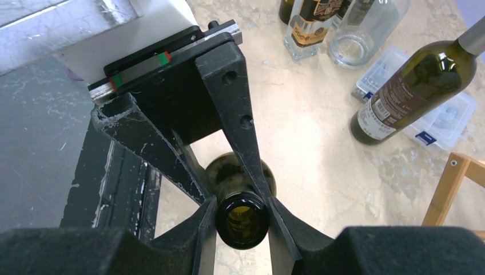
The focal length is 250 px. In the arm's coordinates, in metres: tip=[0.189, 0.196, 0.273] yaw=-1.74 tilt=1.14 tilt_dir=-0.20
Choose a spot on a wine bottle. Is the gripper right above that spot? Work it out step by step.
Wine bottle: pixel (437, 73)
Going straight down, the gripper lands at: (229, 229)
Error right in the image ≈ 0.241 m
Error up in the image ≈ 0.166 m
Image right, in the arm's axes = (cos(yaw), sin(yaw)) = (cos(-1.74), sin(-1.74)) = (-0.168, -0.986)
Image up, in the arm's axes = (-sin(yaw), cos(yaw)) = (0.986, -0.168)
Move = error right × image right + error up × image up = 0.241 × (-0.168, -0.986) + 0.166 × (0.986, -0.168) = (0.123, -0.266) m
Goal = tip + move = (0.189, 0.196) + (0.123, -0.266) = (0.312, -0.070) m
Length of the move = √(0.123² + (-0.266)²) = 0.293 m
Lined up (within 0.02 m)? 0.293 ≥ 0.02, so no
